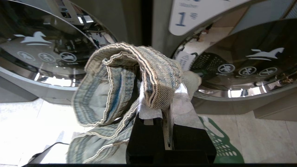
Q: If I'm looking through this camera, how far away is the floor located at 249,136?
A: That's 0.964 meters.
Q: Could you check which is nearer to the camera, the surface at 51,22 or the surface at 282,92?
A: The surface at 51,22 is nearer.
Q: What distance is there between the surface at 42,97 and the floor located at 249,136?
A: Looks like 1.324 meters.
